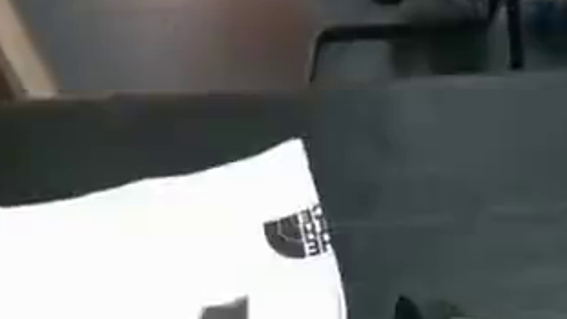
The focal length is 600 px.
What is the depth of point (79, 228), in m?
0.28
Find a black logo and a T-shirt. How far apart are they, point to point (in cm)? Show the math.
Black logo: at (301, 232), depth: about 25.8 cm
T-shirt: at (93, 301), depth: about 24.5 cm
Gap across the image: about 9.0 cm
Depth gap = 25.8 - 24.5 = 1.3 cm
Total distance = sqrt(gap across the image^2 + depth gap^2) = sqrt(9.0^2 + 1.3^2) = 9.1 cm
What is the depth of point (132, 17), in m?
2.27
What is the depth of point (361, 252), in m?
0.25
